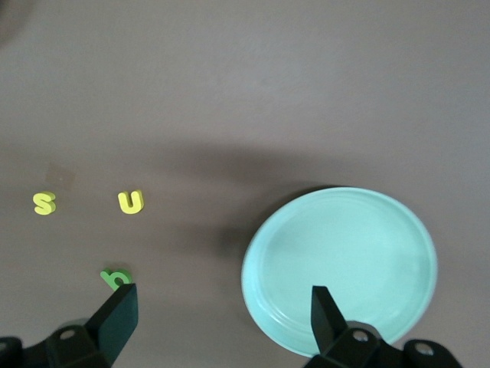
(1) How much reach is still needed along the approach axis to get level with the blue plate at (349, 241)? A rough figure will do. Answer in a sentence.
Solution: Along the gripper's pointing direction, the blue plate at (349, 241) lies ahead of the fingertips by 6 in.
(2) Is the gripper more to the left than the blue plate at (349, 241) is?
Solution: Yep.
